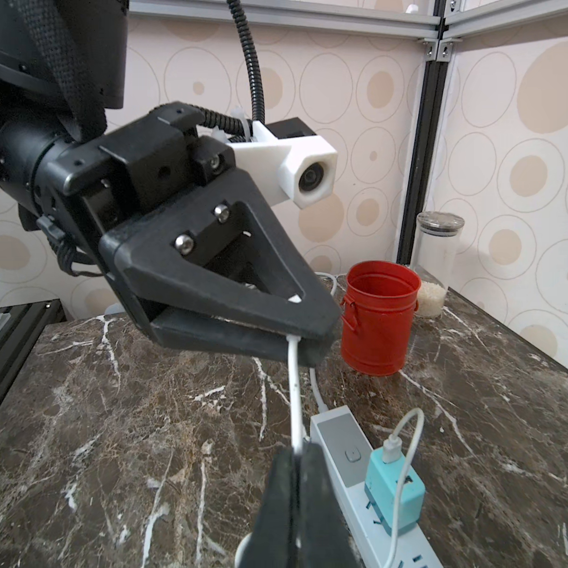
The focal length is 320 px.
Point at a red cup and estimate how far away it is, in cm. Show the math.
Position in the image: (380, 304)
Endpoints: (364, 373), (388, 262)
Span in pixels = sqrt((388 - 364)^2 + (373 - 262)^2) = 114 px
Real span ≈ 14.6 cm
Depth = focal length * real span / span in pixels = 320 * 14.6 / 114 = 41.0 cm
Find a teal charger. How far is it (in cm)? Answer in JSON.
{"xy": [382, 474], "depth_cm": 23.6}
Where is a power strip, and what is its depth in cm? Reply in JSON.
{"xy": [338, 434], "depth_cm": 31.3}
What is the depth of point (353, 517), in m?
0.258
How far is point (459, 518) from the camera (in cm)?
28.0
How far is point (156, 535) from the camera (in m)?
0.267
